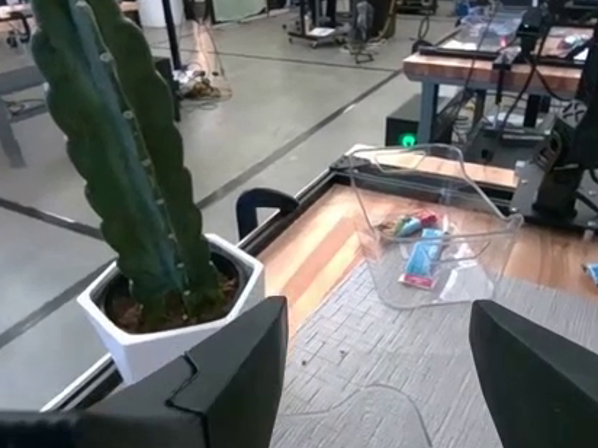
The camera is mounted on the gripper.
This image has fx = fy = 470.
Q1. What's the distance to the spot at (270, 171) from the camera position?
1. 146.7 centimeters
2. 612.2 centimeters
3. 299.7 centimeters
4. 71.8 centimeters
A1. 3. 299.7 centimeters

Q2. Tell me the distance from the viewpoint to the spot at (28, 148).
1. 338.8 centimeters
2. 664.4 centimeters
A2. 1. 338.8 centimeters

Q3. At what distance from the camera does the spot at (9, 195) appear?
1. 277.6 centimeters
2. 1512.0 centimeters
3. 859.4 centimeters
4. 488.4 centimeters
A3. 1. 277.6 centimeters

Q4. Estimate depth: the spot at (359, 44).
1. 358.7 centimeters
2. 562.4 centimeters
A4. 2. 562.4 centimeters

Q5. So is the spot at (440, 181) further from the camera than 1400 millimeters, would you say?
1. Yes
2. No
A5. 2. No

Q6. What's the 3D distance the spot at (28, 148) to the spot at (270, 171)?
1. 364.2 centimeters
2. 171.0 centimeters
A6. 2. 171.0 centimeters

